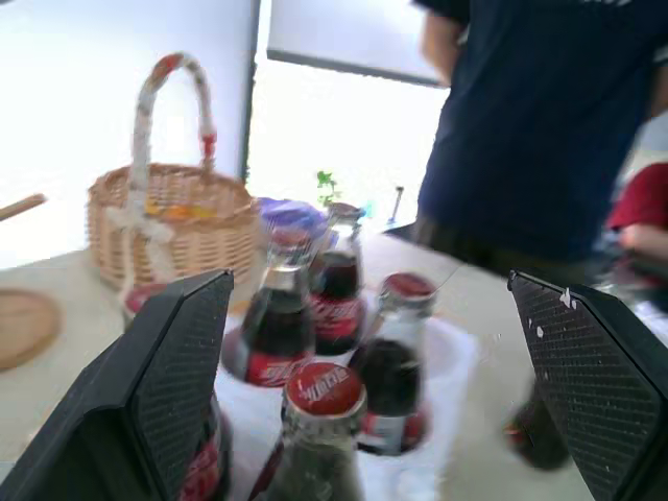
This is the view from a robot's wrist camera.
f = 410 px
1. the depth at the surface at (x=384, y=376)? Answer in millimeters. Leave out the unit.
228
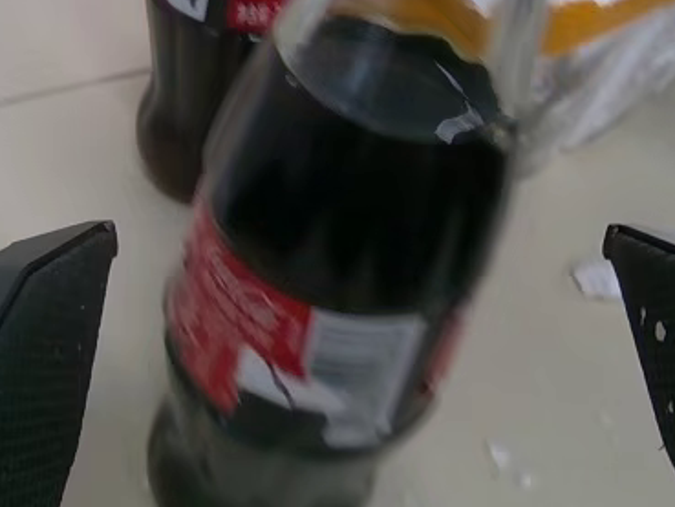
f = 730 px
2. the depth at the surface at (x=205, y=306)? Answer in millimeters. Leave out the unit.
127
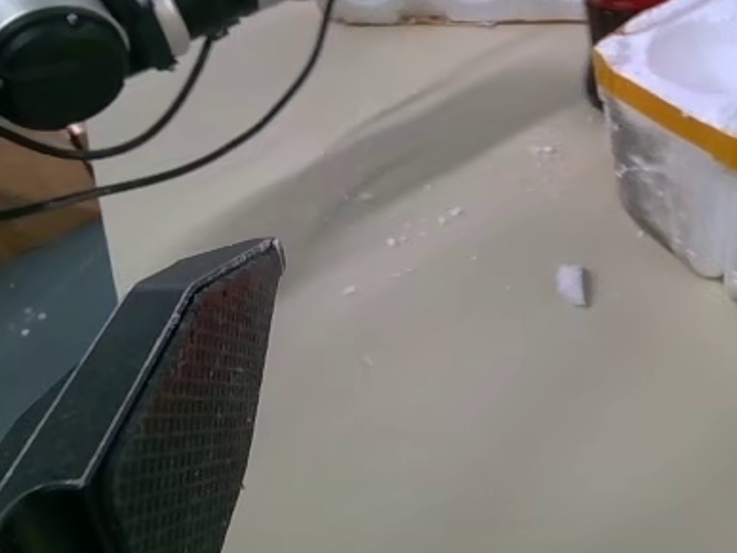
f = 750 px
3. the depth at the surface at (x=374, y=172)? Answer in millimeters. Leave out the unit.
482
